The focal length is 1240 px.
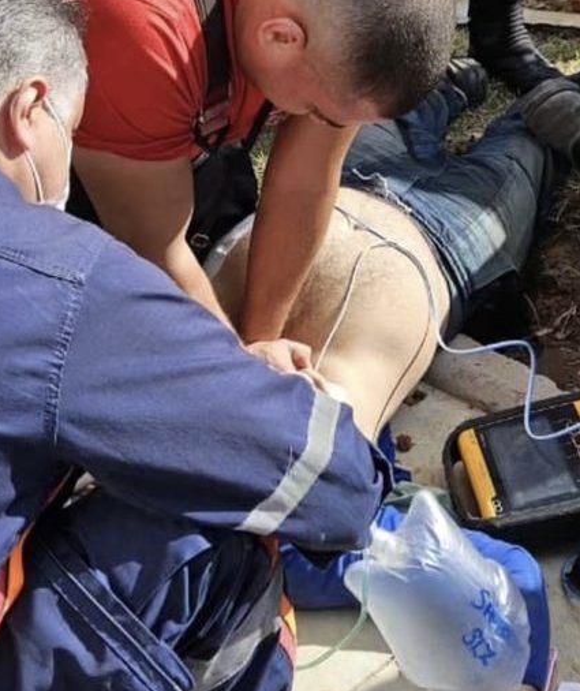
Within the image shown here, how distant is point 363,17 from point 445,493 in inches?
36.8

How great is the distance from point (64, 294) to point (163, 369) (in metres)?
0.12

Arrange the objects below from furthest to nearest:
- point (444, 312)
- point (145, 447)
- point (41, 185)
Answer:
point (444, 312) > point (41, 185) > point (145, 447)

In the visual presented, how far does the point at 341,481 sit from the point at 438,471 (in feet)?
3.67

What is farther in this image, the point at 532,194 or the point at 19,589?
the point at 532,194

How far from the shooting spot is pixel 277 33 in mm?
1991

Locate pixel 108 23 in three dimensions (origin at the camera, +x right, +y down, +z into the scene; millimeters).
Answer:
(-293, -519, 1975)

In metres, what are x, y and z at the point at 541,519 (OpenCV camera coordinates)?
(0.45, 0.31, 2.22)

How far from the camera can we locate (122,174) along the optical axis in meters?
2.12

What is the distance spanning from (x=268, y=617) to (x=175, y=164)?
0.90 m

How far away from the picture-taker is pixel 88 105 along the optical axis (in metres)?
2.05

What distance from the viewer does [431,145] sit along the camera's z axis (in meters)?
3.13

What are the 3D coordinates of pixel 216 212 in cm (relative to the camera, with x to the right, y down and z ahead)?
(-17, -30, 280)

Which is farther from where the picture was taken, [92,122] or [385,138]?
[385,138]

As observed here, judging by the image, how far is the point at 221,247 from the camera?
8.97 ft

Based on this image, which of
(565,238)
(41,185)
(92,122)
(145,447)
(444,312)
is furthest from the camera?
(565,238)

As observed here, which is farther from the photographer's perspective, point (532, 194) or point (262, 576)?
point (532, 194)

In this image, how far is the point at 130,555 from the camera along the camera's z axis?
1.38 metres

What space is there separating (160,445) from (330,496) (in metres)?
0.25

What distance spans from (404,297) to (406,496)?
1.66 feet

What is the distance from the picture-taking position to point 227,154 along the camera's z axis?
271 cm

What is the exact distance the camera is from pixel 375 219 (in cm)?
273

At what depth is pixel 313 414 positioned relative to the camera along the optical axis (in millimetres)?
1379
